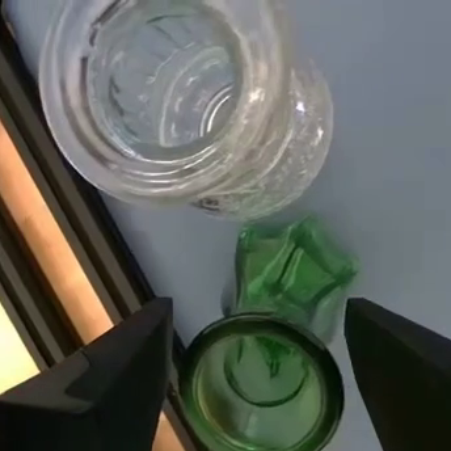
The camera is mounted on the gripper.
how far to the green cone-shaped vase at column 264, row 386 from the fingertips
(Unit: centimeters) Digits only. 1.8
Looking at the image, how far left or right of the fingertips is the black frame rail at column 72, row 194, in centimeters? Digits only. Use signs: + is right. -8.5
In the picture from the camera on the wrist, what's the up/down difference between the black frame rail at column 72, row 194 and the gripper's direction line, in centimeters? Digits only. Count up as positive. 0.3
how far ahead along the gripper direction is the black frame rail at column 72, row 194
(Unit: centimeters) Digits only. 11.5
